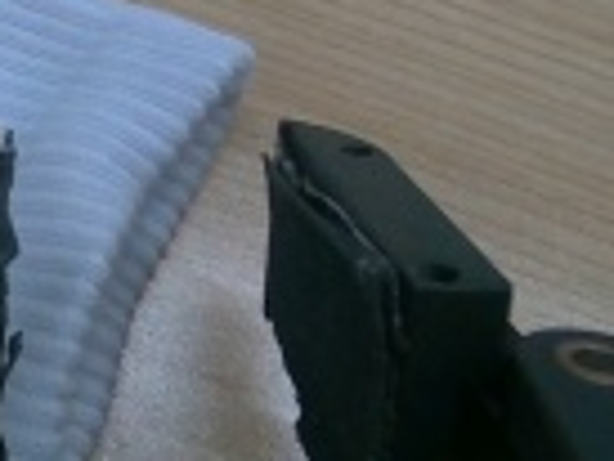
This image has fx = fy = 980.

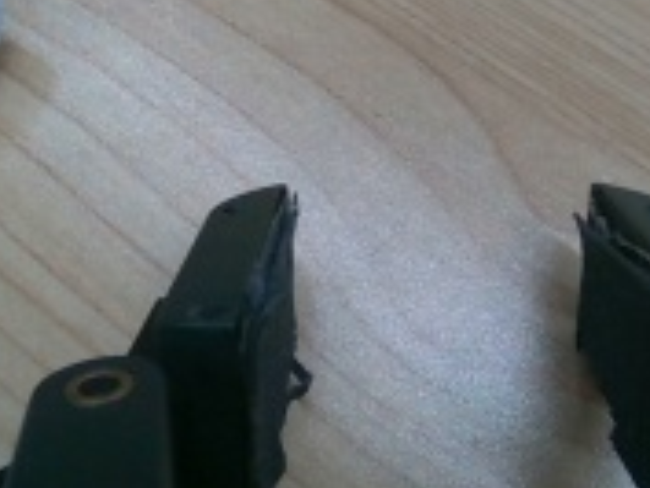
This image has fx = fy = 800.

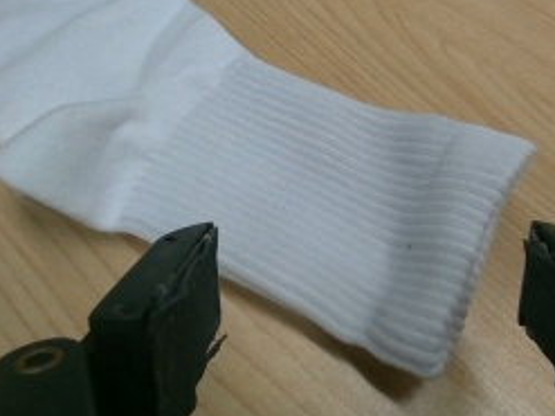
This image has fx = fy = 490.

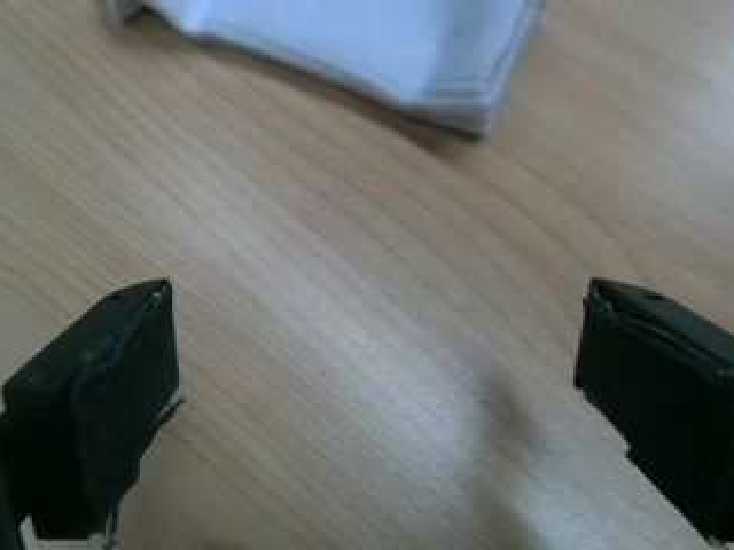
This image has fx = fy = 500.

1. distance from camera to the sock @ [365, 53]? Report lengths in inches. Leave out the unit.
6.1
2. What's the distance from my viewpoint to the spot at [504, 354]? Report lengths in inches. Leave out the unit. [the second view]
4.3
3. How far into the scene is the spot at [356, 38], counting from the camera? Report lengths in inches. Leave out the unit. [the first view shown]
6.1
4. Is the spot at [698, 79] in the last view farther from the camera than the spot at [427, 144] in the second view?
yes
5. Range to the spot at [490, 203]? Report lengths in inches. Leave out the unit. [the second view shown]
4.6
